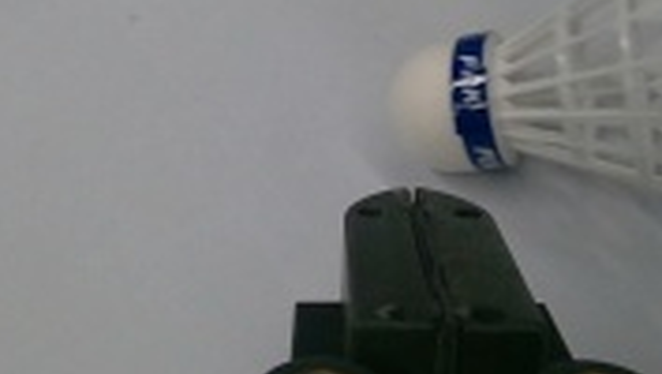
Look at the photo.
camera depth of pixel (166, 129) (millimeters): 180
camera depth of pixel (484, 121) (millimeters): 144
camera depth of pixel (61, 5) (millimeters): 202
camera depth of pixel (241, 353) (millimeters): 154
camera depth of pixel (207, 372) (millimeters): 153
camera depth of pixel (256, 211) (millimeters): 167
